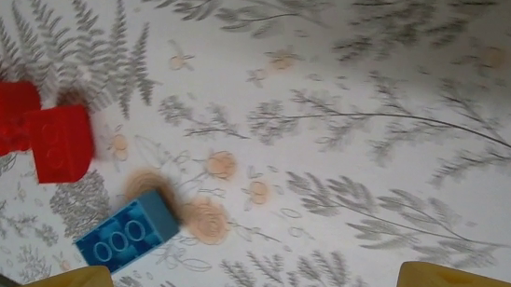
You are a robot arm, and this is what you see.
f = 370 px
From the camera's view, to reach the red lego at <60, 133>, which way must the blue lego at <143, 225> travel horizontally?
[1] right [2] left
[2]
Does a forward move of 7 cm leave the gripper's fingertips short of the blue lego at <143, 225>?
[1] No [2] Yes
[2]
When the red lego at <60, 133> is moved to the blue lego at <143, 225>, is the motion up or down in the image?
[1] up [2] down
[2]
